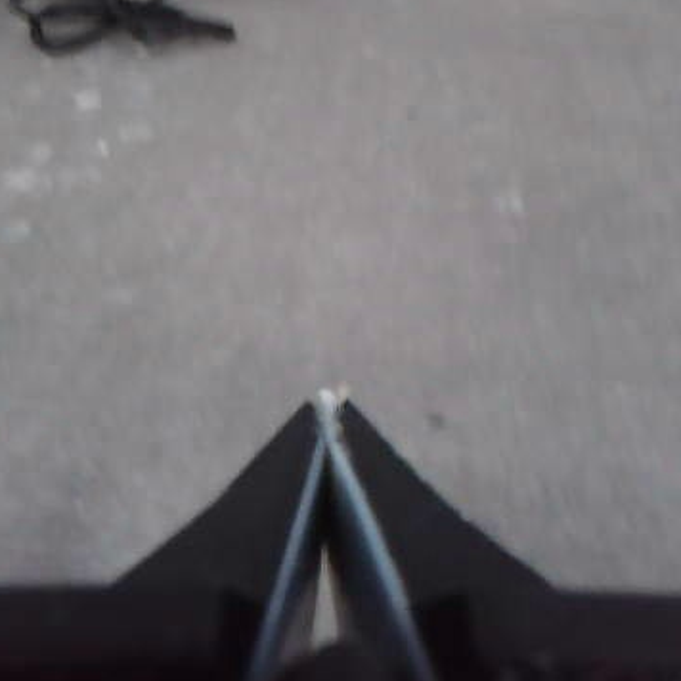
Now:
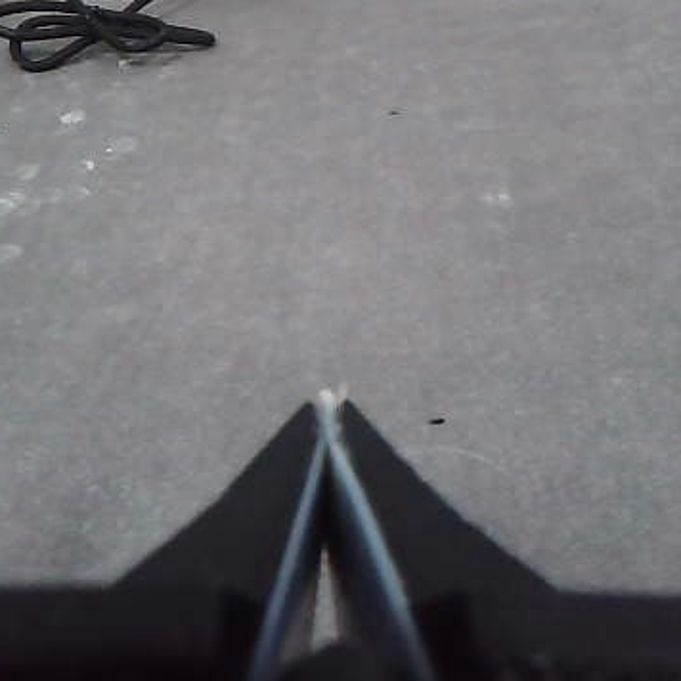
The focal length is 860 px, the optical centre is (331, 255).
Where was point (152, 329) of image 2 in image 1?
[155, 314]
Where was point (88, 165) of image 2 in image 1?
[102, 149]
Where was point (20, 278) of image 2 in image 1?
[27, 256]
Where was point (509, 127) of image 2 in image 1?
[525, 134]
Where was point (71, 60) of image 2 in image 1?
[91, 45]
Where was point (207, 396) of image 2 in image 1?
[207, 383]
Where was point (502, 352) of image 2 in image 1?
[505, 356]
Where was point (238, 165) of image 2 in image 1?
[250, 157]
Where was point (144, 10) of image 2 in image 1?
[166, 0]
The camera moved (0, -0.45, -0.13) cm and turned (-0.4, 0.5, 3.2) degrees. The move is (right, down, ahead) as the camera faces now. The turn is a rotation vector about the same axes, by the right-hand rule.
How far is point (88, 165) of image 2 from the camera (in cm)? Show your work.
Match in image 1: (102, 149)
Lens distortion: small
Without the rotation = (102, 149) rotated by (0.4, -0.5, -3.2) degrees = (88, 156)
Shift in y = 156 - 165 = -9 px, too small to triangulate
Depth by eye: about 44.8 cm
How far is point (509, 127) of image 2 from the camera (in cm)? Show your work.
Match in image 1: (525, 134)
Lens distortion: small
Without the rotation = (525, 134) rotated by (0.4, -0.5, -3.2) degrees = (510, 118)
Shift in y = 118 - 127 = -9 px, too small to triangulate
Depth by eye: about 46.9 cm
